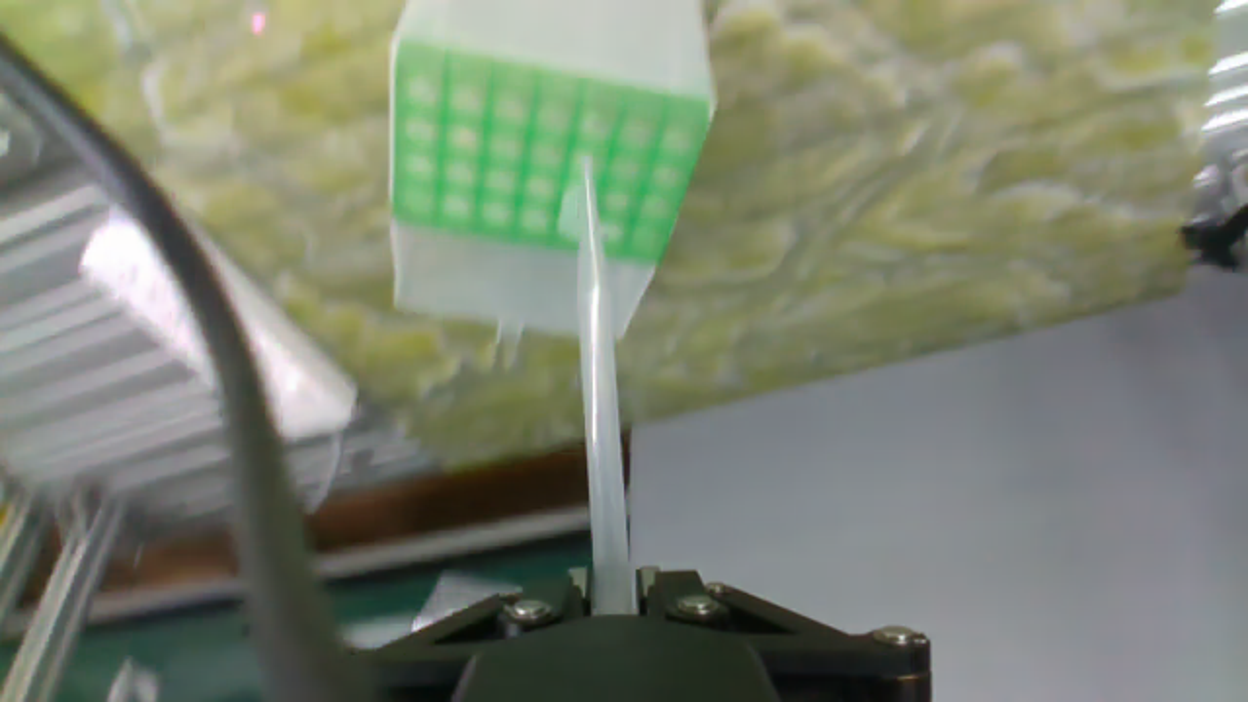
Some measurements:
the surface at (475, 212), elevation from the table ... 13.7 centimeters.
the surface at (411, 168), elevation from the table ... 13.6 centimeters.
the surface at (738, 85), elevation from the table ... 0.0 centimeters.
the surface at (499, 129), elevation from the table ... 13.7 centimeters.
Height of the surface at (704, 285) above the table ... 0.0 centimeters.
